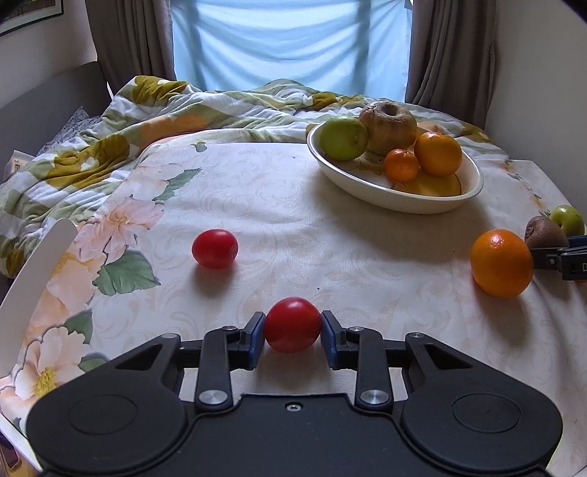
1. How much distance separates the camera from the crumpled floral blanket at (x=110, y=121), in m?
0.783 m
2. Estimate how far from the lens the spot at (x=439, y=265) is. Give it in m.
0.196 m
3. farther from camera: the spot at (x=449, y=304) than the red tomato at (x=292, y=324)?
Yes
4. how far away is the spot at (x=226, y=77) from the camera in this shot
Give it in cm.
127.3 cm
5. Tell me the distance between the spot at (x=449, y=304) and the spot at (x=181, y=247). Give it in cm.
21.2 cm
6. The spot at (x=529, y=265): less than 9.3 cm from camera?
No
